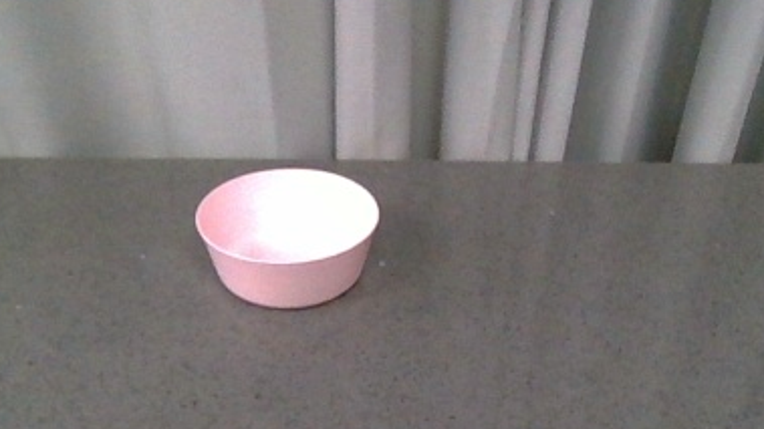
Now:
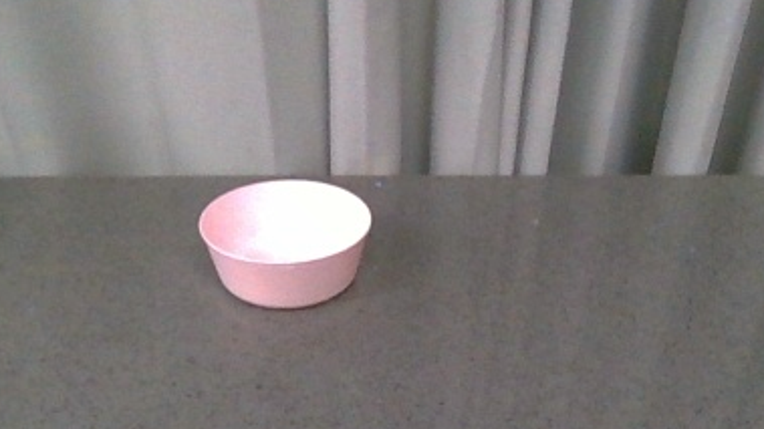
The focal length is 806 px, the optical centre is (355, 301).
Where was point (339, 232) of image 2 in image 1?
[344, 228]
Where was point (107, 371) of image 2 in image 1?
[98, 377]
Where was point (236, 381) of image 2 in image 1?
[234, 390]
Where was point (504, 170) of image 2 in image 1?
[519, 155]
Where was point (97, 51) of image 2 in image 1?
[90, 26]
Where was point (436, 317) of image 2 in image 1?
[446, 319]
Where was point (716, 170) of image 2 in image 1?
[742, 158]
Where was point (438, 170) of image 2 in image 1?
[449, 154]
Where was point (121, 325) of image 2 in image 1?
[114, 325]
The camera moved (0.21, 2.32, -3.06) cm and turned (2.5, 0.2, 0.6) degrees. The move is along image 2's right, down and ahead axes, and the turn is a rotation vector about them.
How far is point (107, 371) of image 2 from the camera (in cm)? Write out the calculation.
In image 1: (98, 377)
Lens distortion: small
Without the rotation = (98, 377) rotated by (-2.5, -0.2, -0.6) degrees = (95, 415)
Shift in y = 415 − 371 = 44 px
Pixels from centre = 415 − 301 = 114 px
Depth = (focal length × move down − pixels from centre × move ahead) / shift = (806 × 2.32 − 114 × (-3.06)) / 44 = (1869.92 − (-348.84)) / 44 = 2218.76 / 44 = 50.4 cm
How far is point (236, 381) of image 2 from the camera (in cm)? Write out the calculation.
In image 1: (234, 390)
Lens distortion: small
Without the rotation = (234, 390) rotated by (-2.5, -0.2, -0.6) degrees = (232, 427)
Shift in y = 427 − 381 = 46 px
Pixels from centre = 427 − 301 = 126 px
Depth = (focal length × move down − pixels from centre × move ahead) / shift = (806 × 2.32 − 126 × (-3.06)) / 46 = (1869.92 − (-385.56)) / 46 = 2255.48 / 46 = 49.0 cm
